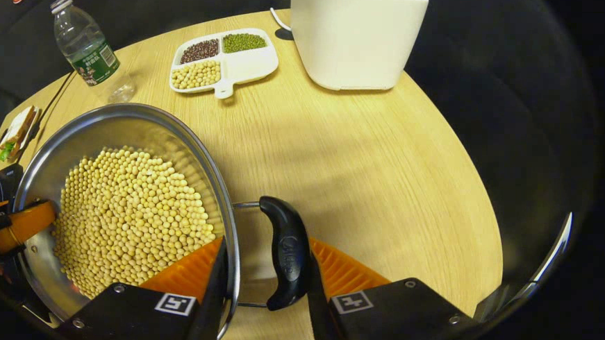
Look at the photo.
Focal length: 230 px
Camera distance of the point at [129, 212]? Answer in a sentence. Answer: The distance from the camera to the point at [129, 212] is 15.9 cm.
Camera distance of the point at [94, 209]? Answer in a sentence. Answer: The distance from the camera to the point at [94, 209] is 15.3 cm.
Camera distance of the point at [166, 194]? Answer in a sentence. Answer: The distance from the camera to the point at [166, 194] is 17.3 cm.
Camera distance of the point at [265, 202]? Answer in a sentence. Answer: The distance from the camera to the point at [265, 202] is 14.2 cm.
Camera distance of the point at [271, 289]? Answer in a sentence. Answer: The distance from the camera to the point at [271, 289] is 17.4 cm.
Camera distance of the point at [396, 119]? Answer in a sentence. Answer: The distance from the camera to the point at [396, 119] is 27.7 cm.
